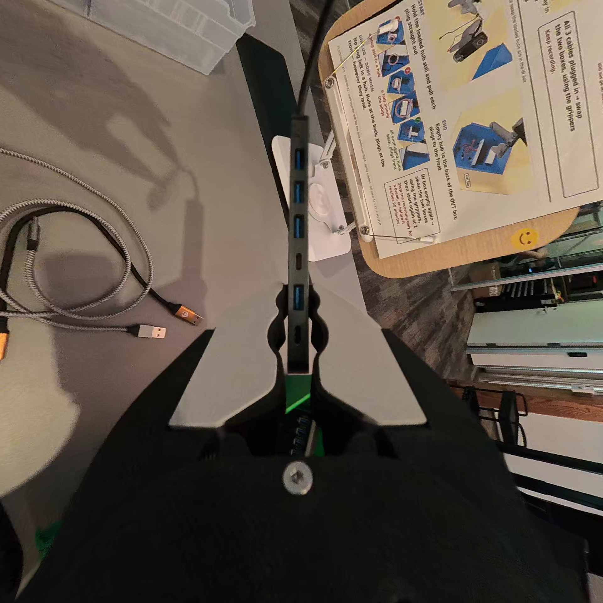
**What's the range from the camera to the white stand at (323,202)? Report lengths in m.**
Roughly 0.498 m

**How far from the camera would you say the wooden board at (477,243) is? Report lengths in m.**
Roughly 0.315 m

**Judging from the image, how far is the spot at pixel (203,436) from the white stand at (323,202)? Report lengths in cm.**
Roughly 49.6 cm

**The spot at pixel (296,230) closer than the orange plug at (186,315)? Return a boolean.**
True

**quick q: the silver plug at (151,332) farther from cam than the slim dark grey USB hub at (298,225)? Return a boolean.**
True

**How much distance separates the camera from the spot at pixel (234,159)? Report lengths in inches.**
Roughly 14.8 in

